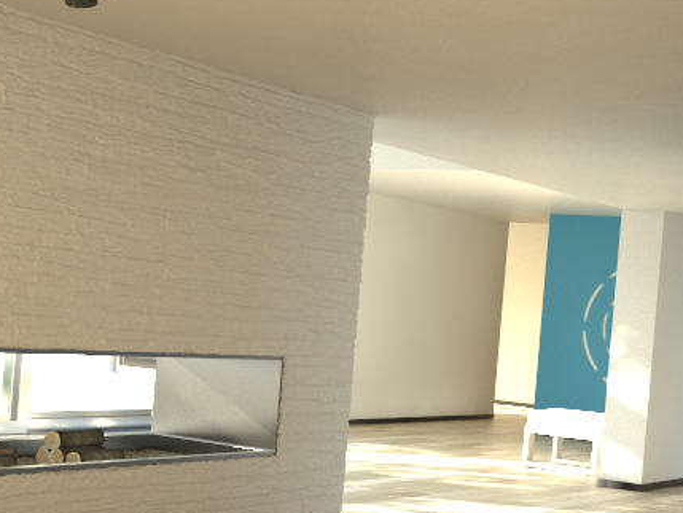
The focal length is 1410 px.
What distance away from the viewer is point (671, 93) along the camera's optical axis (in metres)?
4.96

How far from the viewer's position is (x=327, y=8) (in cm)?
411

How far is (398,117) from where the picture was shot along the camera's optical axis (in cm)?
622

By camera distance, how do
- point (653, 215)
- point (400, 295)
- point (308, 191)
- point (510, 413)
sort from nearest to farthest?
point (308, 191) → point (653, 215) → point (400, 295) → point (510, 413)

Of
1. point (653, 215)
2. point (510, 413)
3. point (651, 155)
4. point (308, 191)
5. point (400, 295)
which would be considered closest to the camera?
point (308, 191)

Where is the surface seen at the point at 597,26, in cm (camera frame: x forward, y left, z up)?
(398, -73, 65)

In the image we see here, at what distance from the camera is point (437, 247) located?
1442 centimetres

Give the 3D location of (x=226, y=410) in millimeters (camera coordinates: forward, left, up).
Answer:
(5950, 479, -647)

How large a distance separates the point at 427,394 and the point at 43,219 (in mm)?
10011

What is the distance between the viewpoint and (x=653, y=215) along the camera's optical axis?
9.69 m

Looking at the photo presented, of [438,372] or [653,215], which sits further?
[438,372]

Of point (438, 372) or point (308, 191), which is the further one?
point (438, 372)

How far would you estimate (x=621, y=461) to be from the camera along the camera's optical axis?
31.7ft

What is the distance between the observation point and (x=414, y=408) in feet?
46.6

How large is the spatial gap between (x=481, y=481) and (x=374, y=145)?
9.65ft

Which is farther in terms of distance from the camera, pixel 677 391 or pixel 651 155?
pixel 677 391

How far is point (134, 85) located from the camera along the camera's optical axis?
16.5ft

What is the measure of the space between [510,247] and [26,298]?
14.2 meters

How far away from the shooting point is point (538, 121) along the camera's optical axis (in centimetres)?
597

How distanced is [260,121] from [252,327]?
81cm

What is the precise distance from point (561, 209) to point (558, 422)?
10.8 feet

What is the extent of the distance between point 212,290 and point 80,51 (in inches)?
42.3

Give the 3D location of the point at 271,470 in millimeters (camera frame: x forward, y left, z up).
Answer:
(5763, 284, -875)
